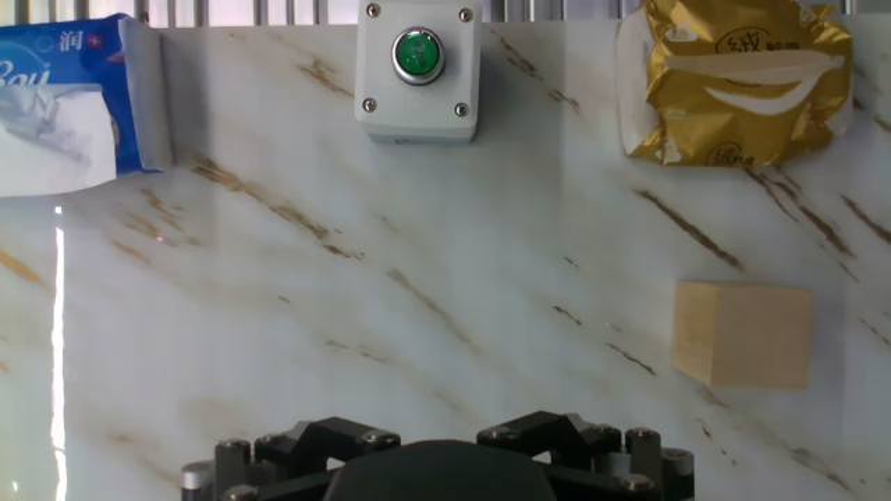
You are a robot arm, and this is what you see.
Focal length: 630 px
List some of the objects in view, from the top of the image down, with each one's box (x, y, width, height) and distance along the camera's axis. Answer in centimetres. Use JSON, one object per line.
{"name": "gold tissue pack", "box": [617, 0, 236, 168], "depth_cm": 36.5}
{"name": "blue tissue pack", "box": [0, 14, 173, 163], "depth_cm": 37.8}
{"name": "wooden block", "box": [672, 281, 142, 109], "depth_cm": 36.7}

